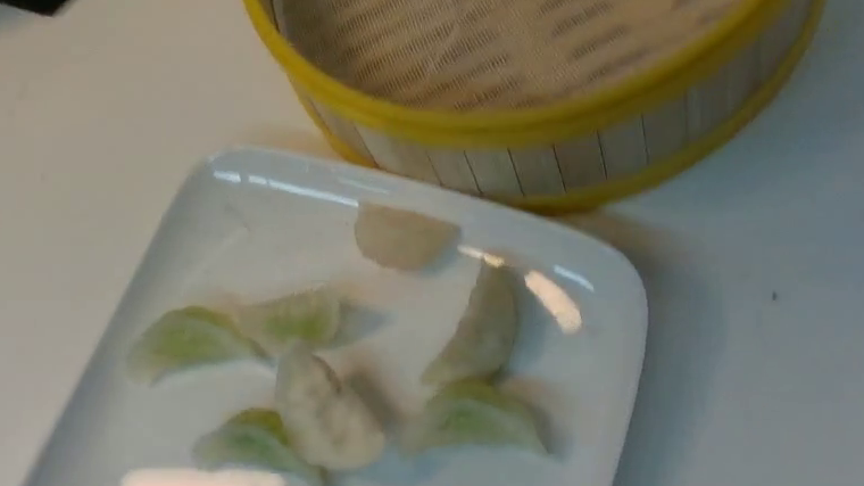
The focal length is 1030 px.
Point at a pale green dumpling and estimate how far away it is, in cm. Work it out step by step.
Position in the image: (194, 338)
Edge pixels: (129, 354), (236, 329)
Size in pixels = sqrt((236 - 129)^2 + (354 - 329)^2) = 110 px
Actual size ≈ 5.0 cm
Distance = focal length * actual size / size in pixels = 1030 * 5.0 / 110 = 46.8 cm
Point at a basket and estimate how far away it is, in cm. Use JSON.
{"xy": [558, 156], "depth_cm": 40.4}
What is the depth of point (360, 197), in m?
0.462
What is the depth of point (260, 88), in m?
0.526
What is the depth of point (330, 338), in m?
0.446
